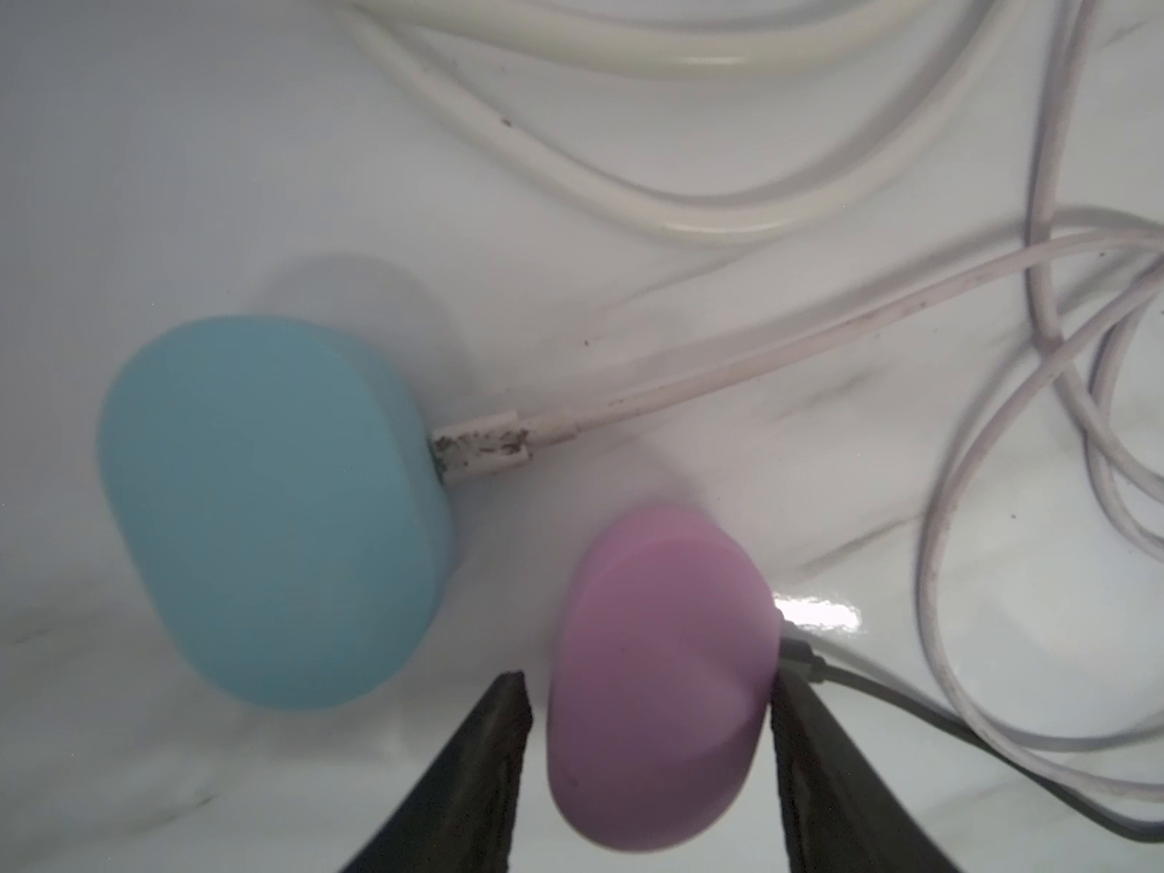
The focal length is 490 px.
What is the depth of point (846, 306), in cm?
10.6
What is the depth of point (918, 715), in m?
0.125
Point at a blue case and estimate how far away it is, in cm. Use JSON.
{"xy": [271, 513], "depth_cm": 7.2}
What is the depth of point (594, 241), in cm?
9.6
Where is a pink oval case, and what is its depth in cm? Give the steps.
Location: (662, 681)
Edges: (556, 658), (767, 704)
Span in the image = √((767 - 556)² + (704 - 658)²) = 216 px
Real span ≈ 3.9 cm
Depth = focal length × real span / span in the image = 490 × 3.9 / 216 = 8.8 cm
